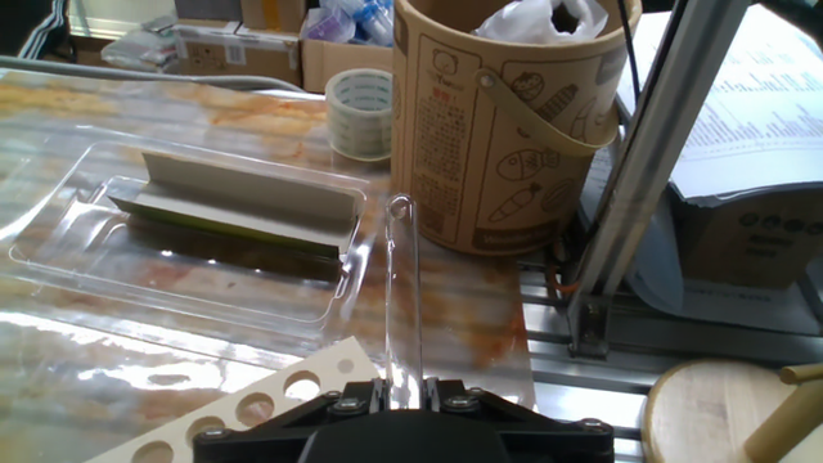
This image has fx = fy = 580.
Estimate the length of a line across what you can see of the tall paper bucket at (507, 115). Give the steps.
Actual size ~ 19.9 cm
Edges: (392, 127), (616, 127)
Apparent size = 616 - 392 = 224 px
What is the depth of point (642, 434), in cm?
43.8
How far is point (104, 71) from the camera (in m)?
0.723
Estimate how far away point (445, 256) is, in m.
0.555
